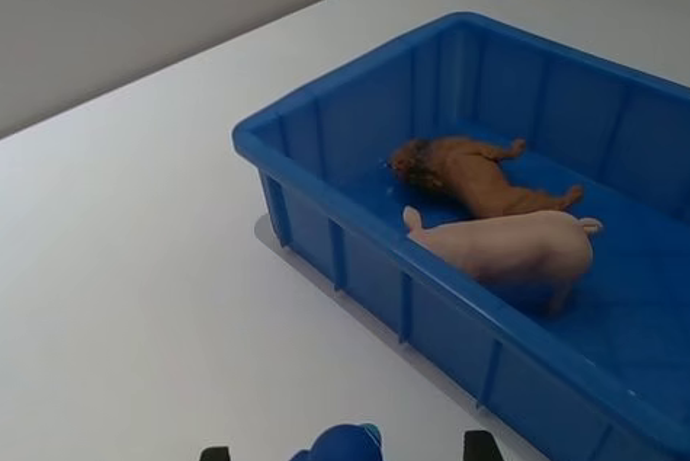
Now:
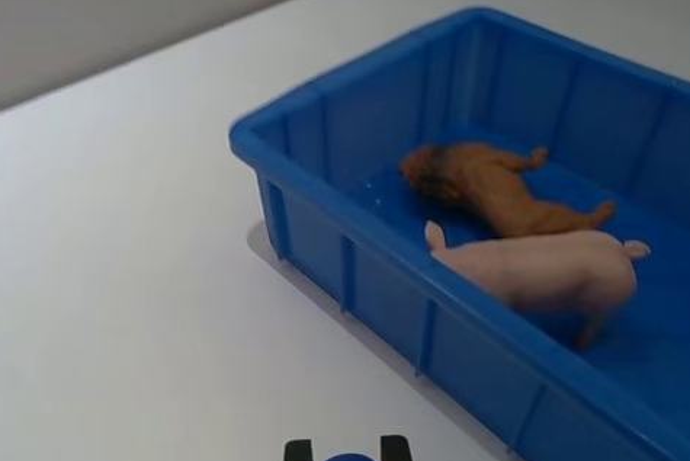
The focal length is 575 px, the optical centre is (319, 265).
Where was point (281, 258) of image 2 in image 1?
[283, 245]
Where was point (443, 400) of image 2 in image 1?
[424, 365]
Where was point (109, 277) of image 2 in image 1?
[132, 266]
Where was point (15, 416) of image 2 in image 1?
[53, 385]
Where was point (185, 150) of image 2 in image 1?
[199, 153]
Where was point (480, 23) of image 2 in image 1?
[462, 27]
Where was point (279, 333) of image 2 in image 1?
[281, 311]
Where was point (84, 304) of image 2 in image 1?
[111, 290]
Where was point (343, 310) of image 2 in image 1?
[337, 289]
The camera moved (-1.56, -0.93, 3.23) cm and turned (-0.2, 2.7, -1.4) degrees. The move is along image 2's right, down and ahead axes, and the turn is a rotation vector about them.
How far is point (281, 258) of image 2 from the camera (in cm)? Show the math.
Match in image 1: (283, 245)
Lens distortion: small
Corrected for the turn = (283, 245) rotated by (0.2, -2.7, 1.4) degrees = (256, 242)
Shift in x = 256 - 281 = -25 px
Pixels from centre = 256 - 319 = -63 px
Depth = (focal length × move right - pixels from centre × move ahead) / shift = (575 × (-1.56) - (-63) × 3.23) / (-25) = (-897 - (-203.49)) / (-25) = -693.51 / (-25) = 27.7 cm
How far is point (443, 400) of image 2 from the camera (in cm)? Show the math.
Match in image 1: (424, 365)
Lens distortion: small
Corrected for the turn = (424, 365) rotated by (0.2, -2.7, 1.4) degrees = (394, 364)
Shift in x = 394 - 443 = -49 px
Pixels from centre = 394 - 319 = 75 px
Depth = (focal length × move right - pixels from centre × move ahead) / shift = (575 × (-1.56) - 75 × 3.23) / (-49) = (-897 - 242.25) / (-49) = -1139.25 / (-49) = 23.2 cm
